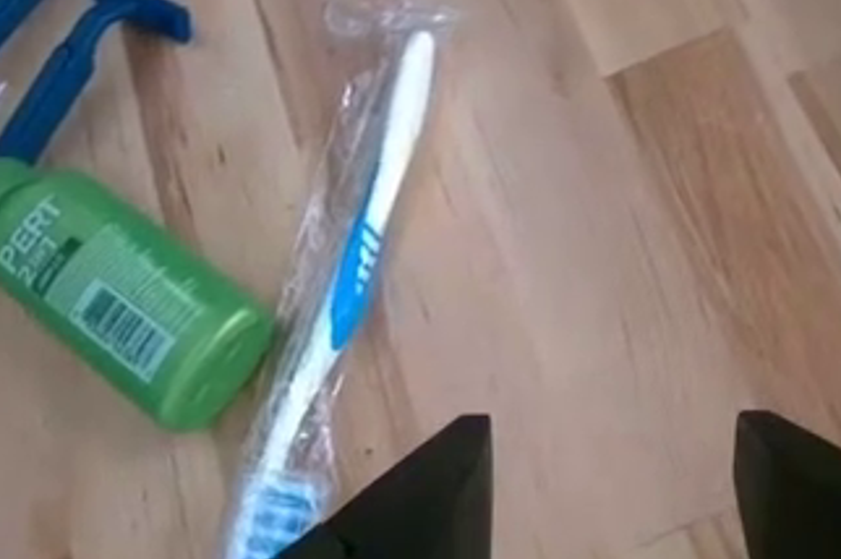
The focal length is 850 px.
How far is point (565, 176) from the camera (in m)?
0.228
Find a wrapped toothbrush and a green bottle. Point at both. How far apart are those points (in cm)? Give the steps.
Wrapped toothbrush: at (335, 299), depth ~ 21.6 cm
Green bottle: at (111, 299), depth ~ 21.0 cm
Offset in the image plane ~ 5.5 cm
Depth offset = 21.6 - 21.0 = 0.6 cm
Distance = sqrt(offset in the image plane**2 + depth offset**2) = sqrt(5.5**2 + 0.6**2) = 5.5 cm
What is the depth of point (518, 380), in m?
0.213
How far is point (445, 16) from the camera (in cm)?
25.0
